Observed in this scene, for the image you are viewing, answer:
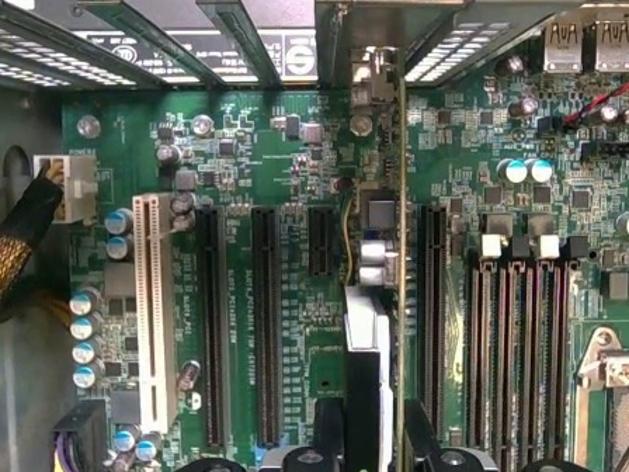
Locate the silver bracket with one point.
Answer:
[375,73]

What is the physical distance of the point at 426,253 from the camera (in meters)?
0.205

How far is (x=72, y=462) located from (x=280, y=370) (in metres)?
0.076

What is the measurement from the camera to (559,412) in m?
0.214

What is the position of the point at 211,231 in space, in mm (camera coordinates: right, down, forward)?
(-38, -2, 207)

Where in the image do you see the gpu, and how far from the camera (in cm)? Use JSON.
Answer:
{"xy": [375, 326], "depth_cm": 14.3}

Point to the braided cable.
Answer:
(7, 256)

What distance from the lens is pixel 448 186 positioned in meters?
0.205

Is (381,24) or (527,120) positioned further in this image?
(527,120)

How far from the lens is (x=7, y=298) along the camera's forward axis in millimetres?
151

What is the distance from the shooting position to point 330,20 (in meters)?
0.106

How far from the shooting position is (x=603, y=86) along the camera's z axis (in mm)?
196

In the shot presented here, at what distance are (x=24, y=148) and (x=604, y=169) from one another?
0.211m

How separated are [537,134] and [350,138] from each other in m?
0.070

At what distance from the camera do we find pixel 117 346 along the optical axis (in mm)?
212

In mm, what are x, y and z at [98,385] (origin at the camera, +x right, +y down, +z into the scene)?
(-82, 56, 214)

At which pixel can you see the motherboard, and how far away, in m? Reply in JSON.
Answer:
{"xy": [288, 165], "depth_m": 0.205}

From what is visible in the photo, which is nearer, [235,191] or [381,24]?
[381,24]

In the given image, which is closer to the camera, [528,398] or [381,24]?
[381,24]

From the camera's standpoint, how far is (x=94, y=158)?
8.07 inches

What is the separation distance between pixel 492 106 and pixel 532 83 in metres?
0.017
